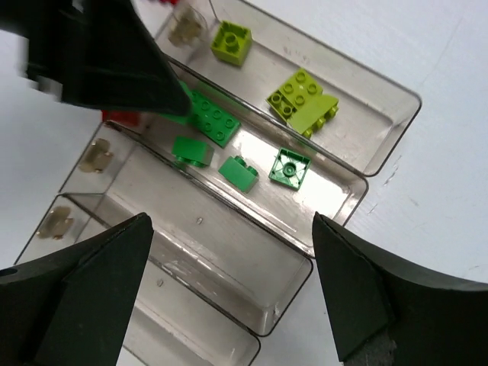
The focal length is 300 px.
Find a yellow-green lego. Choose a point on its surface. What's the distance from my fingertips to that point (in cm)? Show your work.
Where the fingertips would meet: at (231, 220), depth ≈ 14.9 cm
Yellow-green lego: at (321, 108), depth ≈ 27.3 cm
Ahead = object depth − fingertip depth = 27.3 − 14.9 = 12.4 cm
Right of the fingertips ≈ 7.7 cm
Down from the fingertips ≈ -8.9 cm
Total distance = √(ahead² + right² + down²) = √(12.4² + 7.7² + (-8.9)²) = 17.1 cm
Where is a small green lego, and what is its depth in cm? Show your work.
Pixel: (242, 175)
Opposite edges: (226, 161), (253, 184)
Span in the image = √((253 − 226)² + (184 − 161)²) = 35 px
True span ≈ 3.4 cm
Distance = focal length × true span ÷ span in the image = 300 × 3.4 ÷ 35 = 29.1 cm
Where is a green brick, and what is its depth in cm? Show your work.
Pixel: (290, 167)
Opposite edges: (283, 183), (296, 153)
Span in the image = √((296 − 283)² + (183 − 153)²) = 33 px
True span ≈ 3.2 cm
Distance = focal length × true span ÷ span in the image = 300 × 3.2 ÷ 33 = 29.1 cm
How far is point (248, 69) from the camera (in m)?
0.320
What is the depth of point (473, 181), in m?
0.282
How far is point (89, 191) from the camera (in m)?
0.308
